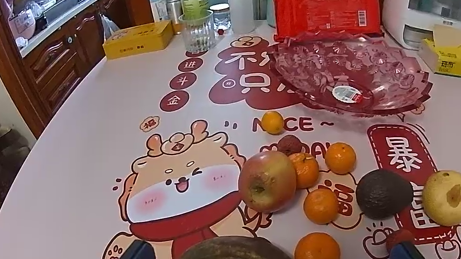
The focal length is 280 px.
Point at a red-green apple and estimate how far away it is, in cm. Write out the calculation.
Pixel: (266, 181)
Endpoints: (267, 151), (267, 212)
Size in pixels = 212 - 151 = 61 px
Actual size ≈ 6.5 cm
Distance = focal length · actual size / size in pixels = 280 · 6.5 / 61 = 29.8 cm
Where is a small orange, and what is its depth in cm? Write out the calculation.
Pixel: (317, 254)
Endpoints: (294, 254), (340, 254)
Size in pixels = 340 - 294 = 46 px
Actual size ≈ 4.5 cm
Distance = focal length · actual size / size in pixels = 280 · 4.5 / 46 = 27.4 cm
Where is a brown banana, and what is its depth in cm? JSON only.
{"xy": [256, 254], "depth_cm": 25.9}
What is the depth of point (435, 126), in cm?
41.9
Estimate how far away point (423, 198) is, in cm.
30.0
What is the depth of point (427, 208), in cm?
29.1
